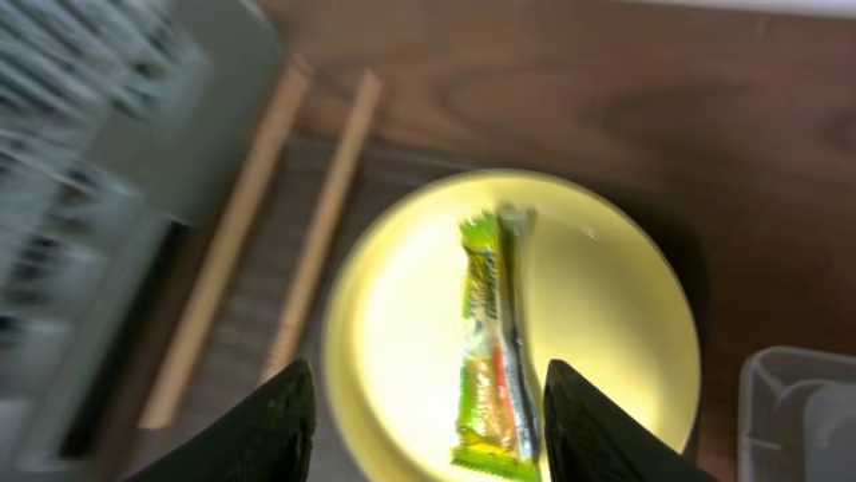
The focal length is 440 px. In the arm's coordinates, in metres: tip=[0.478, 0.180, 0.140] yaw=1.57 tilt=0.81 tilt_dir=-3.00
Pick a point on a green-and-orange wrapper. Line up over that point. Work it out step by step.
Green-and-orange wrapper: at (494, 351)
Going straight down, the gripper lands at: (465, 403)
Offset right in the image ≈ 0.017 m
Offset up in the image ≈ 0.027 m
Image right, in the arm's axes = (cos(yaw), sin(yaw)) = (cos(1.57), sin(1.57)) = (0.001, 1.000)
Image up, in the arm's axes = (-sin(yaw), cos(yaw)) = (-1.000, 0.001)
Move = offset right * image right + offset up * image up = 0.017 * (0.001, 1.000) + 0.027 * (-1.000, 0.001) = (-0.027, 0.017) m
Goal = tip + move = (0.478, 0.180) + (-0.027, 0.017) = (0.451, 0.197) m
Length of the move = sqrt((-0.027)^2 + 0.017^2) = 0.032 m
Lined up before the move (within 0.02 m)? 0.032 >= 0.02, so no
